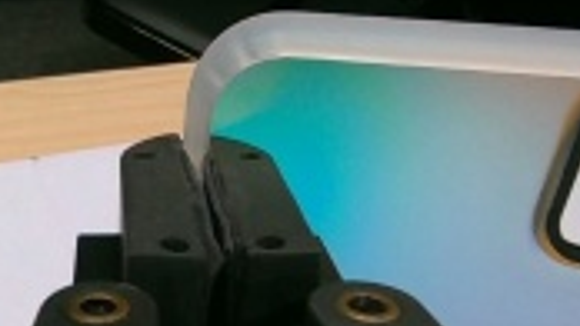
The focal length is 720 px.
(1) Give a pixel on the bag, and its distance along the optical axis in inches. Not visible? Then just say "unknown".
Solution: unknown
(2) Compare the depth of point [498, 284] and point [195, 301]. Which is farther?
Solution: Point [498, 284]
(3) Need depth of the phone case at [438, 217] from the camera. Not visible? Then just say "unknown".
Solution: 6.3 in
(4) Between point [8, 74] and point [398, 74], how far is it?
Solution: 56.2 in
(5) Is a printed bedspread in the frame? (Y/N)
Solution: N
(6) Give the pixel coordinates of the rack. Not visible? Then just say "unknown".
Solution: unknown
